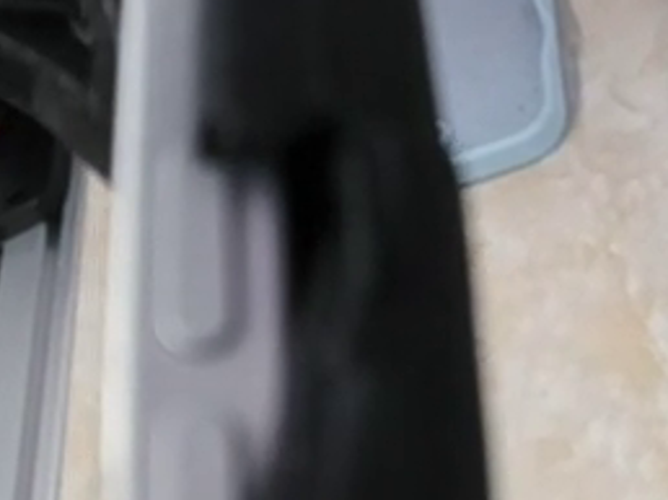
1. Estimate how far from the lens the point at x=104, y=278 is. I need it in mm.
472
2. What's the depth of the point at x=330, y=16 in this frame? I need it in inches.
2.5
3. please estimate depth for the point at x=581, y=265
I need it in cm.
35.9
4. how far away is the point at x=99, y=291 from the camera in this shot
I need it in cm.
46.8
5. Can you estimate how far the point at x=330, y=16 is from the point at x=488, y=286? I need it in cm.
31.4
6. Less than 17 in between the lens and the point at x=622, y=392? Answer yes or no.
yes
